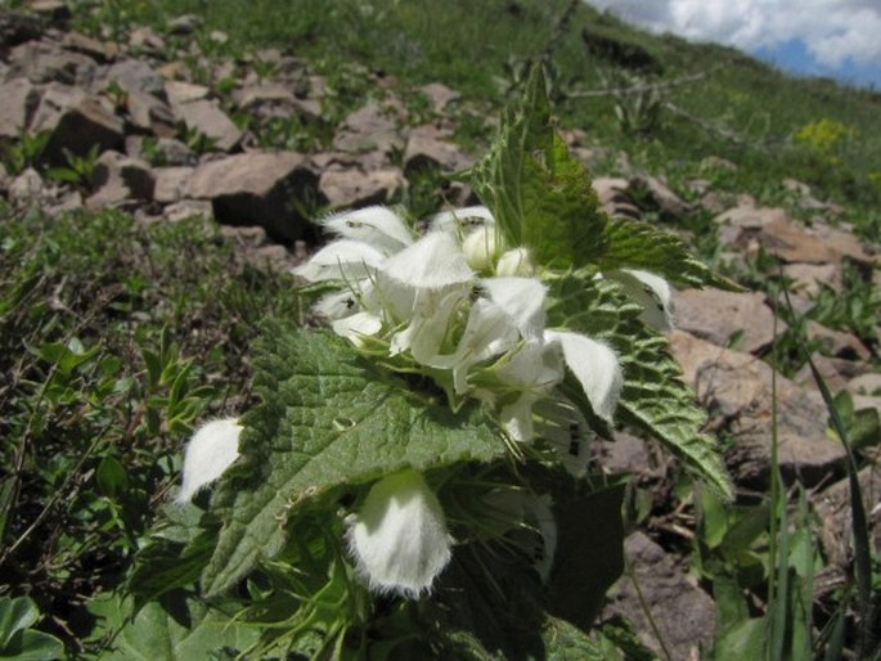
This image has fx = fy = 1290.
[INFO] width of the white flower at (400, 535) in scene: 1.2 centimetres
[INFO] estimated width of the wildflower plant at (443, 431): 7.4 centimetres
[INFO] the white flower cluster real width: 4.5 centimetres
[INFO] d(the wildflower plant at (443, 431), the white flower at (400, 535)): 1.4 centimetres
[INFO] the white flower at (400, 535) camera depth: 15.2 centimetres
